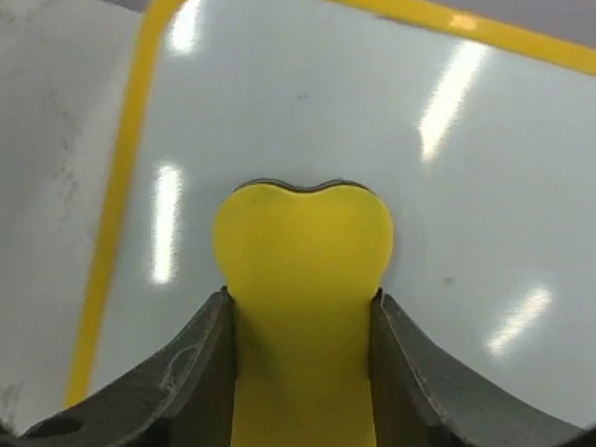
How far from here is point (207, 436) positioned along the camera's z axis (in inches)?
3.99

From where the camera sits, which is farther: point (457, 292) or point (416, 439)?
point (457, 292)

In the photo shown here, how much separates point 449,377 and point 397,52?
85 mm

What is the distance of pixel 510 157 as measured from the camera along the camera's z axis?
0.499 ft

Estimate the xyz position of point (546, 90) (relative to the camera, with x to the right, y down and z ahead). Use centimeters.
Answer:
(6.1, -3.3, 14.9)

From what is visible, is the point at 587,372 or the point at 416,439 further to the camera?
the point at 587,372

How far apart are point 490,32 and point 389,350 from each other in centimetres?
8.3

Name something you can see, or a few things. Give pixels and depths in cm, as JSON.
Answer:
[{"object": "yellow eraser", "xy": [301, 239], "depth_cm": 13.5}, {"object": "board", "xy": [565, 239], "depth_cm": 15.6}]

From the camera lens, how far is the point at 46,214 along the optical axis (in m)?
0.31

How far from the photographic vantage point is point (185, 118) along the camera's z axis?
0.15m

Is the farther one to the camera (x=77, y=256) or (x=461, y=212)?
(x=77, y=256)

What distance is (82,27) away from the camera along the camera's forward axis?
1.168 ft

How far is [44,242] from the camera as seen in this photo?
0.991ft

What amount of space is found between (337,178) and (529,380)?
0.247 ft

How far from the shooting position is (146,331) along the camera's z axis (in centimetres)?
16.5

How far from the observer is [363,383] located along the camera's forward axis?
14.4 cm

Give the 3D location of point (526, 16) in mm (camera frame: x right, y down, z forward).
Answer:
(110, -99, 290)

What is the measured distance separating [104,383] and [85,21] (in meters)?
0.26
